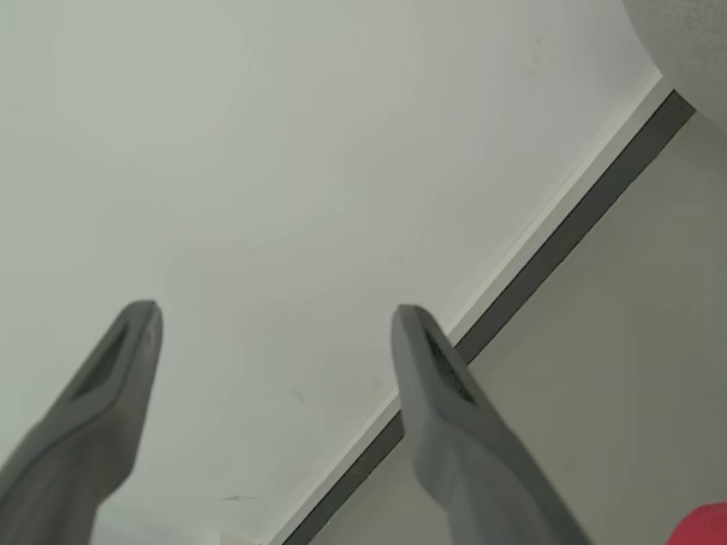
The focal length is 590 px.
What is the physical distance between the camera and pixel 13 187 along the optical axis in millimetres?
667

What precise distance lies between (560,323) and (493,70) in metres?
0.33

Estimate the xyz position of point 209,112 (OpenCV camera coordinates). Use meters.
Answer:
(-0.176, -0.183, 0.655)

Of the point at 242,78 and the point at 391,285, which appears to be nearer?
the point at 242,78

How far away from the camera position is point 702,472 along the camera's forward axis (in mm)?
561

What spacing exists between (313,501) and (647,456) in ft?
1.95

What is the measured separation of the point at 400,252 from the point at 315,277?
0.386 feet

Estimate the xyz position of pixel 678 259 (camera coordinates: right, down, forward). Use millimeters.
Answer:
(335, -13, 680)

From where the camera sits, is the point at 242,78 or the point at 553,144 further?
the point at 553,144

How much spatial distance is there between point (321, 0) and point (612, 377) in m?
0.51

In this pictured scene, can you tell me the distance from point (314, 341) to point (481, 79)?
0.41m

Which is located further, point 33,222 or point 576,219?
point 576,219

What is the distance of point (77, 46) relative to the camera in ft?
1.95

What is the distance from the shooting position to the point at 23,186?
2.188ft

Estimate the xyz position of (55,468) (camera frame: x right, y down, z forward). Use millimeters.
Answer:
(-39, 25, 71)

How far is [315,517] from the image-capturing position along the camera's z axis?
3.470 feet

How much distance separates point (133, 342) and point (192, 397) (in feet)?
2.77

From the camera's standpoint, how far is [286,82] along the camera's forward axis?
651 millimetres

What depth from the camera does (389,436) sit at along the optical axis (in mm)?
966

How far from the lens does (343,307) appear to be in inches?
32.60

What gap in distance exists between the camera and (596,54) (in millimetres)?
688

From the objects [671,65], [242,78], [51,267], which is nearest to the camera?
[671,65]

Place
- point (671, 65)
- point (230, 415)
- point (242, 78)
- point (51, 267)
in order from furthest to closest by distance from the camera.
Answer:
1. point (230, 415)
2. point (51, 267)
3. point (242, 78)
4. point (671, 65)
